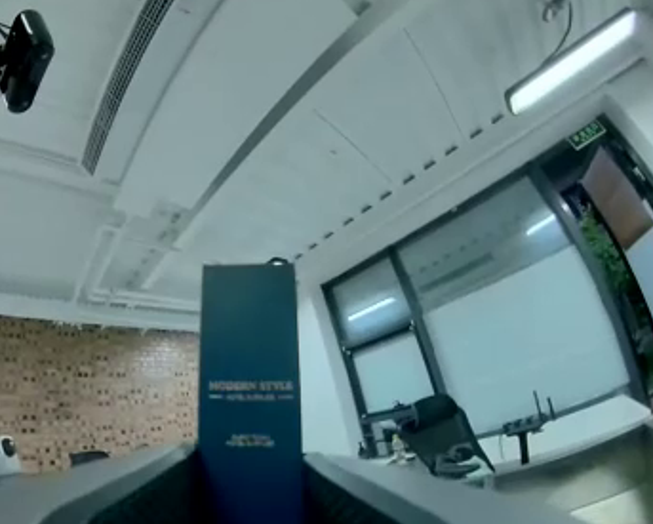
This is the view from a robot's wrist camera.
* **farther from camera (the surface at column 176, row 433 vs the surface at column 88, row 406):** the surface at column 176, row 433
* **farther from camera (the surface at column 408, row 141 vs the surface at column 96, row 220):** the surface at column 408, row 141
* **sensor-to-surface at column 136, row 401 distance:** 2.53 metres
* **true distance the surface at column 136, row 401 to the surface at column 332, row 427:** 2.28 metres
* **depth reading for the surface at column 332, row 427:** 2.86 metres
